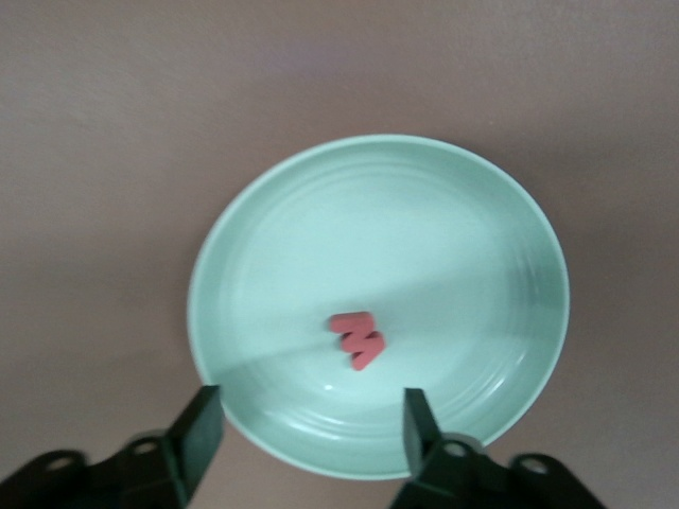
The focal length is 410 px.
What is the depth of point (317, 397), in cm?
24.8
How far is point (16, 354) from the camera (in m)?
0.242
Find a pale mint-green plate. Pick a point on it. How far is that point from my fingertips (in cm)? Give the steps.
Where the fingertips would meet: at (315, 405), depth ≈ 16.4 cm
Pale mint-green plate: at (401, 228), depth ≈ 21.9 cm
Forward = object depth − fingertip depth = 21.9 − 16.4 = 5.5 cm
Right of the fingertips ≈ 4.2 cm
Down from the fingertips ≈ -7.5 cm
Distance = √(forward² + right² + down²) = √(5.5² + 4.2² + (-7.5)²) = 10.2 cm
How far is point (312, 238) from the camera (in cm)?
21.9
